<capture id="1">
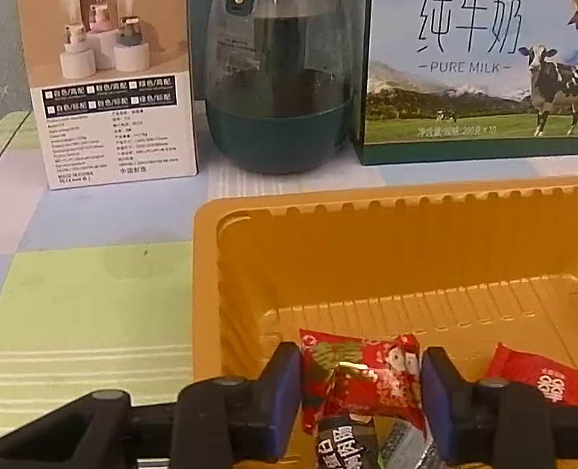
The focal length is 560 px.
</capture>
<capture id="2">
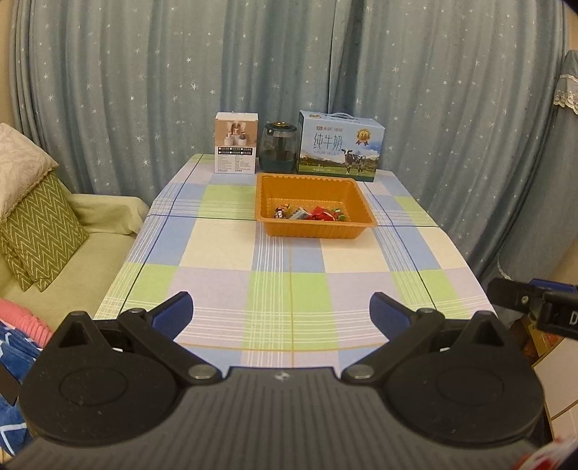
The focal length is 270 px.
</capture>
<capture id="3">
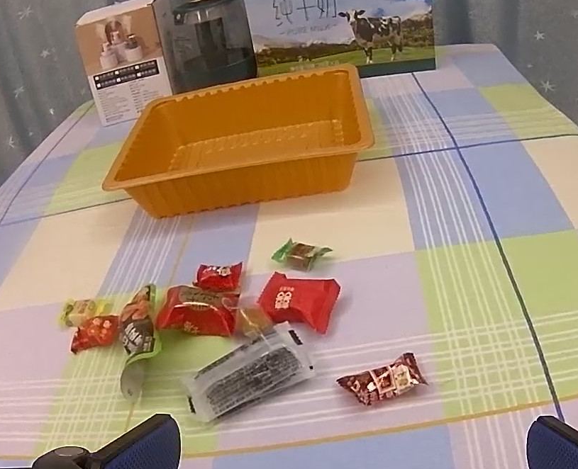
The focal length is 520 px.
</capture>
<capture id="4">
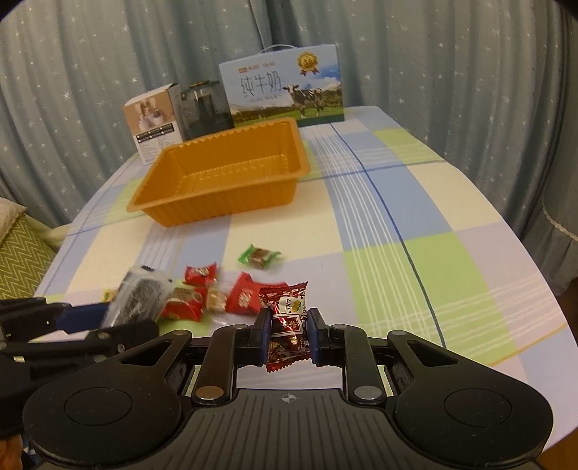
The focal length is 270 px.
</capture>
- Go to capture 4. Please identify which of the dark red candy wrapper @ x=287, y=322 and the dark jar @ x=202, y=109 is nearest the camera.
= dark red candy wrapper
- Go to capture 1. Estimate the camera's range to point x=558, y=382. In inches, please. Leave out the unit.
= 9.7
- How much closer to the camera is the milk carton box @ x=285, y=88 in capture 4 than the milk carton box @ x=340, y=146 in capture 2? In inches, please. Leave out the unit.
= 11.0
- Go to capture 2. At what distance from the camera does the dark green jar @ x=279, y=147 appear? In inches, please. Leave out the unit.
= 32.4
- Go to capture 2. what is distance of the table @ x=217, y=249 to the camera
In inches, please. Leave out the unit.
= 21.9
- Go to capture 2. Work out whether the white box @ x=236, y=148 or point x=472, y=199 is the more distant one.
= point x=472, y=199
